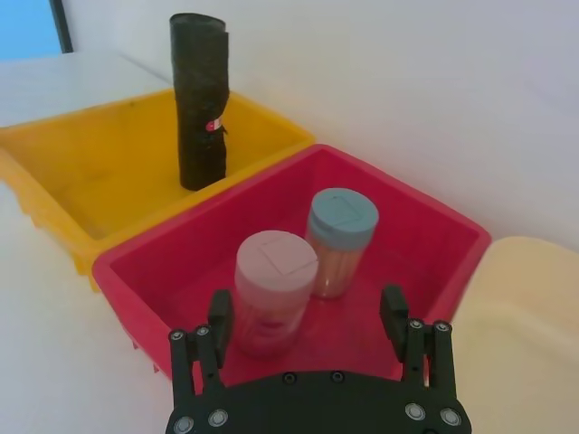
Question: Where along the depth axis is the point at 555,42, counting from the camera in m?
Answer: about 0.259 m

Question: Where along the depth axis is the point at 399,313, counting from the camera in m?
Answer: about 0.155 m

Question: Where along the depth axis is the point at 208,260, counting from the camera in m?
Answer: about 0.290 m

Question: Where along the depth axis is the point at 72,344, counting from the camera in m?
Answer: about 0.242 m

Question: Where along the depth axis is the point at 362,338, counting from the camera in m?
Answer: about 0.275 m

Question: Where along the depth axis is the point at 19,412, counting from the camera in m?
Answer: about 0.212 m

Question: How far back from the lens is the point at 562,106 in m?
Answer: about 0.275 m

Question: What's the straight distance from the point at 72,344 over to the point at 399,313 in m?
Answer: about 0.220 m

